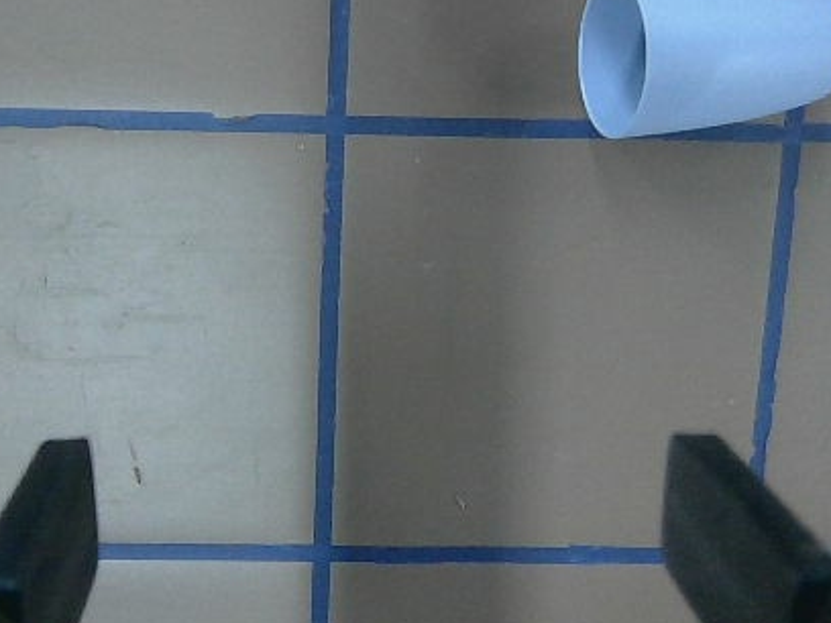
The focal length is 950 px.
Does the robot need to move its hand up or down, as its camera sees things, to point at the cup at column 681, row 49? up
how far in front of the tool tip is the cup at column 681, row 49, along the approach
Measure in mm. 282 millimeters
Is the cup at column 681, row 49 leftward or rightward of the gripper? right
